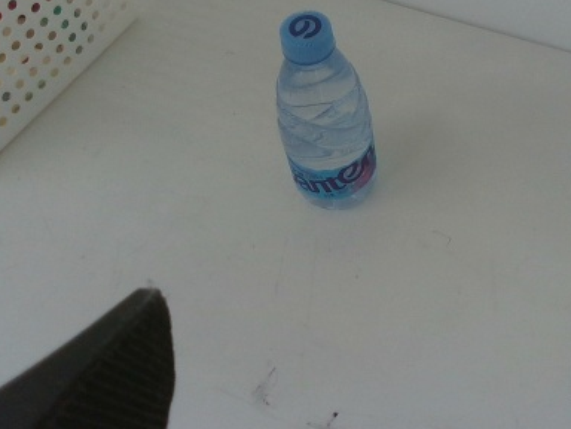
forward fingertip travel left to the bottle located at (320, 94) = 31 centimeters.
finger alignment to the blue cap located at (307, 39) = 3 centimeters left / 0 centimeters up.
the bottle located at (320, 94) side relative to gripper (left/right) = Left.
